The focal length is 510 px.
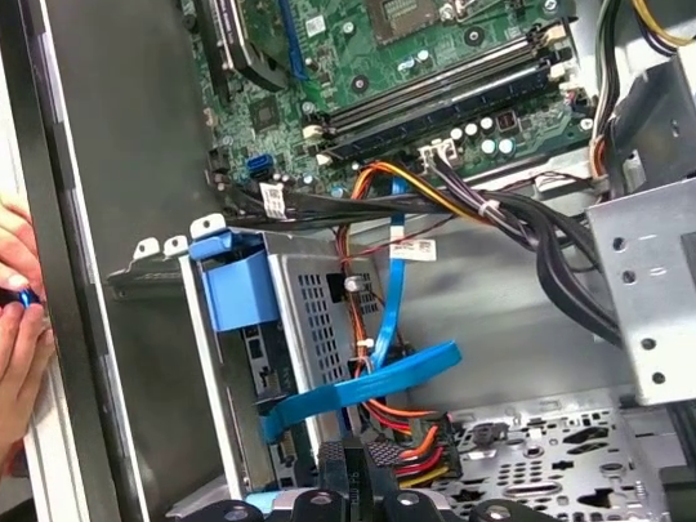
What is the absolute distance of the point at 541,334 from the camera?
31.9 centimetres

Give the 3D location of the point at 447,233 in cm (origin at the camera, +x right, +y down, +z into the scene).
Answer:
(6.5, -1.8, 34.0)

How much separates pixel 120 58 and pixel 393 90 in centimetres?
16.7

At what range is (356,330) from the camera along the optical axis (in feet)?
0.910

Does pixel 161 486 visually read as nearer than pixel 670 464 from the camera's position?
No

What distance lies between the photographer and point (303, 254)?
24.7 centimetres

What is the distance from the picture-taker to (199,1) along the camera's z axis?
0.380m

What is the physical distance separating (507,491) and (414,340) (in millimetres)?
140

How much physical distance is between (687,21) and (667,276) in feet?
0.694

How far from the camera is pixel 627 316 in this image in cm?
15.5

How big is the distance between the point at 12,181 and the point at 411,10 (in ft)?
1.375

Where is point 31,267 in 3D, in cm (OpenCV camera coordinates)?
(-28.1, 0.6, 43.7)

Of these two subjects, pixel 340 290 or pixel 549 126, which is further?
pixel 549 126

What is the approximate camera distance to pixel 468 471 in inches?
9.99

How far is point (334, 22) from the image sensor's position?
350mm

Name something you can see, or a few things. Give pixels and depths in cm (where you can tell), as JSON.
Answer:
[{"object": "blue ribbon cable", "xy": [360, 384]}, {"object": "grey cage", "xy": [320, 326], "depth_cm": 24.1}, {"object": "carrier", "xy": [233, 293], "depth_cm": 20.9}]

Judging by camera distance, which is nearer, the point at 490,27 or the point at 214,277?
the point at 214,277

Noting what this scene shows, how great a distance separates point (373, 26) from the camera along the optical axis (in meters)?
0.339
